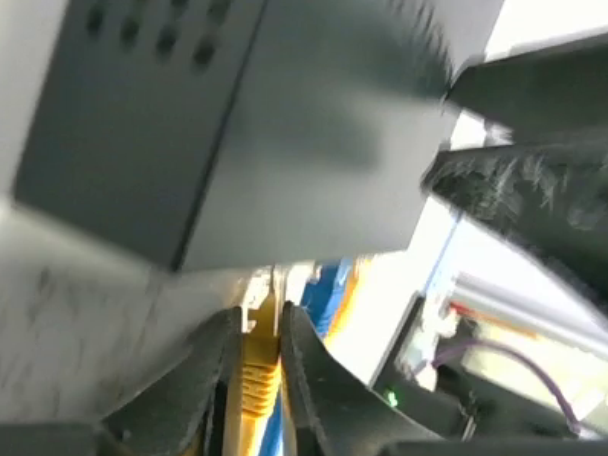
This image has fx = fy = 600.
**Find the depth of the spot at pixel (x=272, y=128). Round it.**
~0.07m

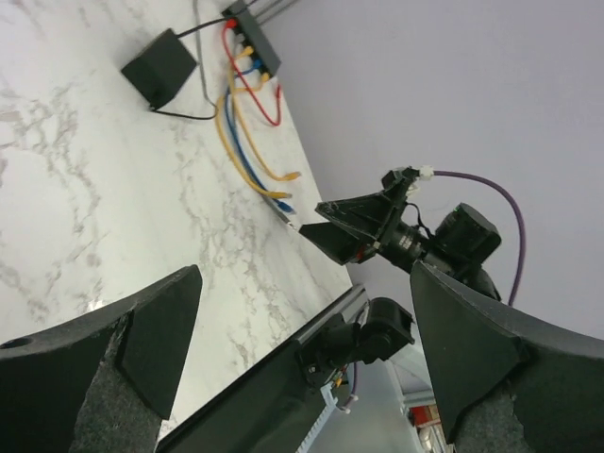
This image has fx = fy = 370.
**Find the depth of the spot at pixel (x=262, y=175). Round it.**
~0.65m

